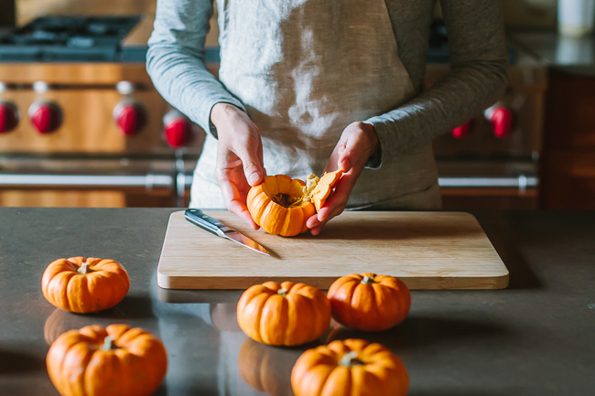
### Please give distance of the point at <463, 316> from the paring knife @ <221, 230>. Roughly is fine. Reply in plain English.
My estimate is 0.4 metres.

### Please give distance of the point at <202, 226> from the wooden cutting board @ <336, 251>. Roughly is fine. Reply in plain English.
My estimate is 0.2 metres.

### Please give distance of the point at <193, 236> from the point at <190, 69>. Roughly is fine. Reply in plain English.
My estimate is 0.3 metres.

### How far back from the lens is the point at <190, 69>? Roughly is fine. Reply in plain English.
1.7 metres, roughly.

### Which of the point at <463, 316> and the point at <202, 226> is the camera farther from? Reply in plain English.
The point at <202, 226> is further away.

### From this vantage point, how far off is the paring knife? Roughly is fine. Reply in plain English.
That's 1.5 metres.

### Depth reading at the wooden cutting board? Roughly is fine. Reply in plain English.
Approximately 1.5 metres.

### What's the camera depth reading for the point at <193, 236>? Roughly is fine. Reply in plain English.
1.5 metres from the camera.

